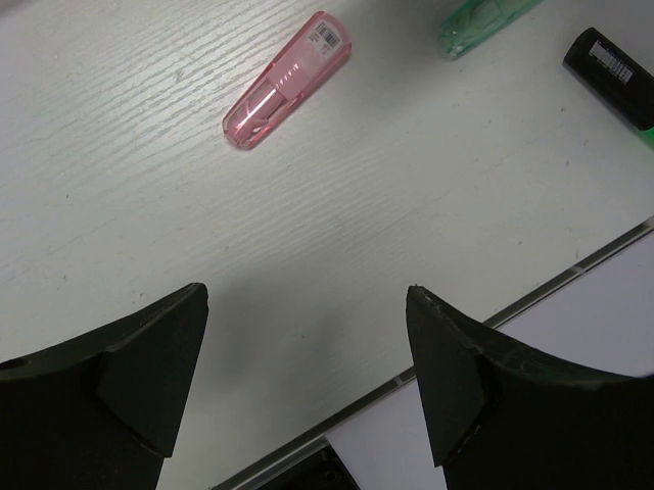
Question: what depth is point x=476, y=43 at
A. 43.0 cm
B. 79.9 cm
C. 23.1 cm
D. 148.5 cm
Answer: C

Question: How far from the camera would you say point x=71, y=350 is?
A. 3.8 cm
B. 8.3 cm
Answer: B

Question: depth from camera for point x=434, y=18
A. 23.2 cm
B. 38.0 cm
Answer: A

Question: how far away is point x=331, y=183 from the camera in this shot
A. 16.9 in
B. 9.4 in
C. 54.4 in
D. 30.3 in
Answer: B

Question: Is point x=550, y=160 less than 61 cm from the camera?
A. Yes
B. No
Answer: A

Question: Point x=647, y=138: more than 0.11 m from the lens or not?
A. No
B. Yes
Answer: B

